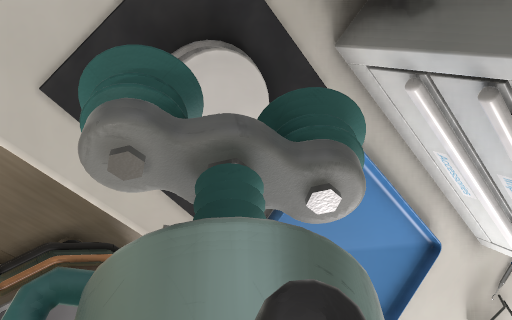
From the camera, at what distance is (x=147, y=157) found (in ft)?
0.356

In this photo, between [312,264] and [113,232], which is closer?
[312,264]

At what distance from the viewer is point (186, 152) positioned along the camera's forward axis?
0.108 meters

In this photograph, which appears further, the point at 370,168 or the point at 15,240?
the point at 15,240

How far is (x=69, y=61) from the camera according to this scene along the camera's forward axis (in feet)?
1.227

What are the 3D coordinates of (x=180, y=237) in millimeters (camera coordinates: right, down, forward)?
(-11, 11, 67)

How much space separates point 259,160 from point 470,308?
2.723 ft

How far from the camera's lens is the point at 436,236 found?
707 millimetres

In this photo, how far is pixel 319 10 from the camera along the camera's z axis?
1.624 ft

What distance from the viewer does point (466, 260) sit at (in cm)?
76.8

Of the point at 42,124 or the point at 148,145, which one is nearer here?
the point at 148,145

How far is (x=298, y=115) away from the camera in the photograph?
128 millimetres

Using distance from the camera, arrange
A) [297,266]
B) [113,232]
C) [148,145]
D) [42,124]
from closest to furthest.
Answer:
[297,266]
[148,145]
[42,124]
[113,232]

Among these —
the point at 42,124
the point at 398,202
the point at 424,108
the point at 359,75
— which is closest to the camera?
the point at 42,124

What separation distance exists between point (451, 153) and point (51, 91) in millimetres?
403

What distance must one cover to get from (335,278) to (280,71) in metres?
0.430

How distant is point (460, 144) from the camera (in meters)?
0.513

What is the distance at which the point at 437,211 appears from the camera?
69.3 cm

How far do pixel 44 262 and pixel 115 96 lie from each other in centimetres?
108.8

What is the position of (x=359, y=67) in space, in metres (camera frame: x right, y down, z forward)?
(0.113, -0.101, 0.521)

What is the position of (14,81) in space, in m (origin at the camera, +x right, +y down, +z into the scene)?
(-0.182, -0.059, 0.359)

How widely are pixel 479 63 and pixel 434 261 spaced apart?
382 mm
